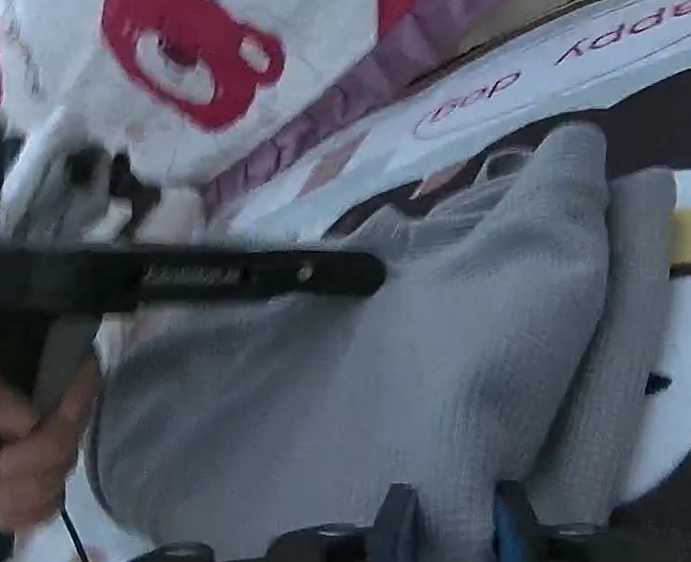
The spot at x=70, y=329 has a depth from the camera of 222mm.
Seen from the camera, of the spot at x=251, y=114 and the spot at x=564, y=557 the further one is the spot at x=251, y=114.
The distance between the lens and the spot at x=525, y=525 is 102mm.
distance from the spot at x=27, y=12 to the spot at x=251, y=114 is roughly 358mm
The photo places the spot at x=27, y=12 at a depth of 763mm.
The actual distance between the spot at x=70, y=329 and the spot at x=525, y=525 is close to 173mm.
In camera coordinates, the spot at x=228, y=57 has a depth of 667mm.
